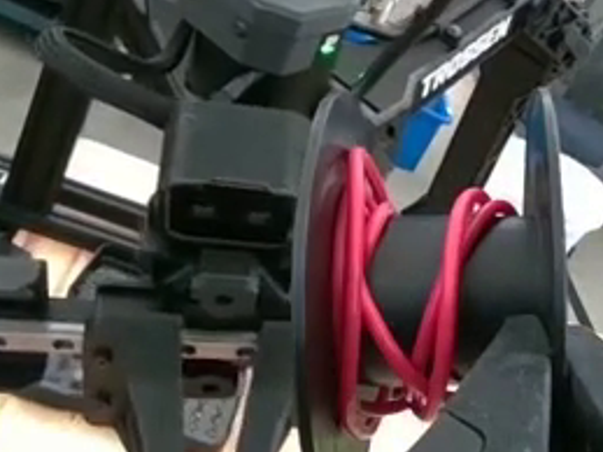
> please estimate depth for the spot at [194, 329]
about 28.9cm
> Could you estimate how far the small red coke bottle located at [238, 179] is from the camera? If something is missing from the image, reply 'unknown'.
unknown
> Locate a black spool and estimate the distance from the camera (cm). If something is missing from the image, reply 'unknown'.
[410, 311], 12.0cm
